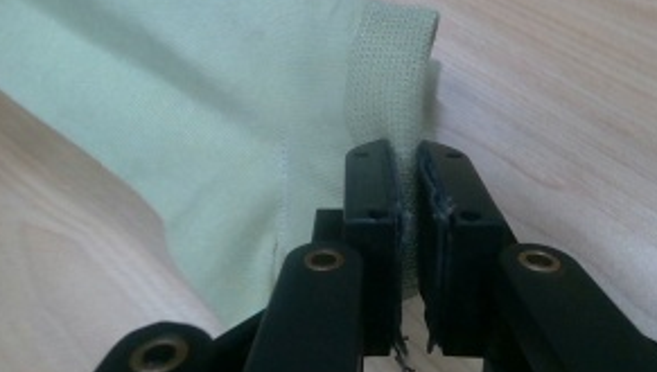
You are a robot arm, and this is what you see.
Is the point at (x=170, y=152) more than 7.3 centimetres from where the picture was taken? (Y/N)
Y

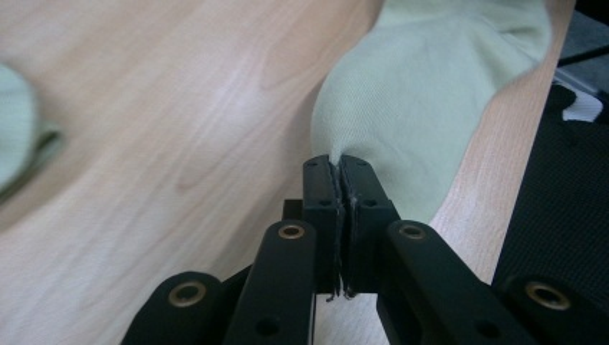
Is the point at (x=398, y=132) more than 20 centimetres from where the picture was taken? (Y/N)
N

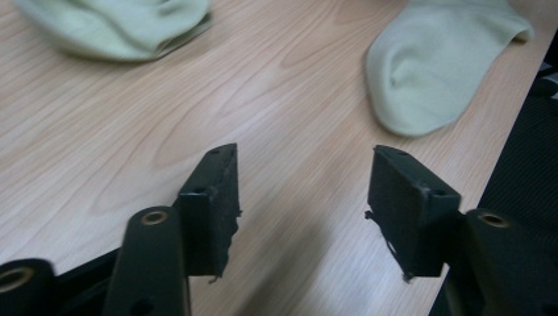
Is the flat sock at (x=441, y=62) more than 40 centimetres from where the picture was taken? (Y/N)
N

